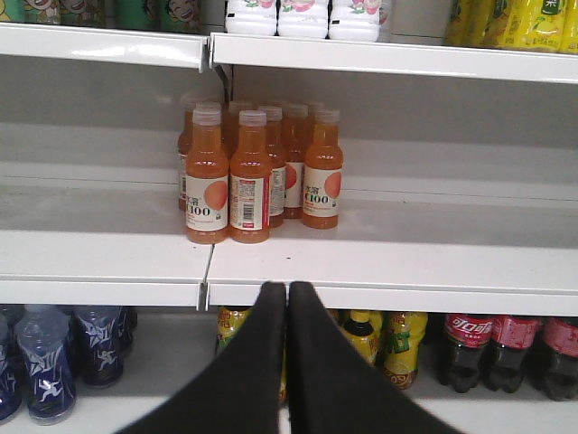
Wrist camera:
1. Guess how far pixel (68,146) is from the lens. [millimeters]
around 847 mm
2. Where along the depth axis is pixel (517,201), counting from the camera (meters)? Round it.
around 0.93 m
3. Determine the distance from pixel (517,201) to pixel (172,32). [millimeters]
around 740 mm
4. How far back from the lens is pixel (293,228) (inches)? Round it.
around 30 in
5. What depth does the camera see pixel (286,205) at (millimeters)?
around 782 mm
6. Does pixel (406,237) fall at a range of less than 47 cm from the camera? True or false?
false
